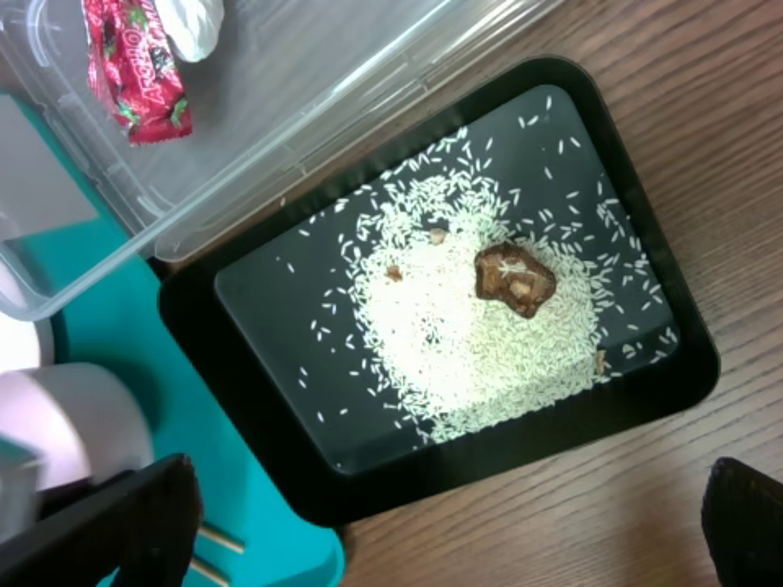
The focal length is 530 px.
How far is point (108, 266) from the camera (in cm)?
23.0
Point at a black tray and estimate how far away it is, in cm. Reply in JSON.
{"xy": [335, 496], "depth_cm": 35.8}
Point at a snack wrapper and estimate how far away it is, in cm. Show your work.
Location: (132, 72)
Endpoints: (89, 79), (173, 58)
Size in the image = sqrt((173 - 89)^2 + (79 - 58)^2) = 87 px
True size: about 4.4 cm
Distance from the camera = focal length * true size / size in the image = 530 * 4.4 / 87 = 26.8 cm
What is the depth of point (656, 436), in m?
0.319
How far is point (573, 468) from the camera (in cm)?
33.8
